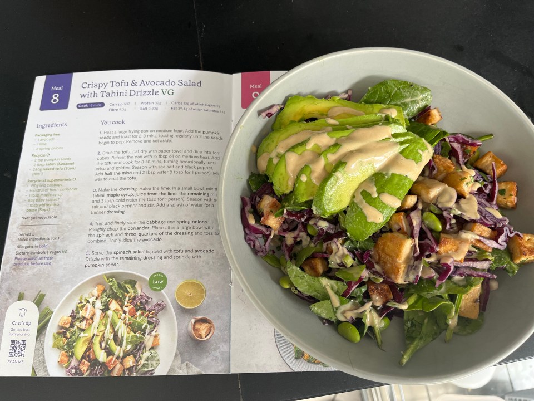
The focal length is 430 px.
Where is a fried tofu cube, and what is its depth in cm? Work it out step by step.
Pixel: (394, 255)
Opposite edges: (392, 232), (396, 282)
Apparent size = √((396 - 392)² + (282 - 232)²) = 50 px
True size ≈ 3.1 cm
Distance from the camera = focal length × true size / apparent size = 430 × 3.1 / 50 = 26.7 cm
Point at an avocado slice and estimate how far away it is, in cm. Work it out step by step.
Pixel: (322, 109)
Opposite edges: (278, 113), (400, 109)
Apparent size = √((400 - 278)² + (113 - 109)²) = 122 px
True size ≈ 8.2 cm
Distance from the camera = focal length × true size / apparent size = 430 × 8.2 / 122 = 28.9 cm
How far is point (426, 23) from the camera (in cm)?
39.5
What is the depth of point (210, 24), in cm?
39.1
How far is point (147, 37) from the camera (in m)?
0.387
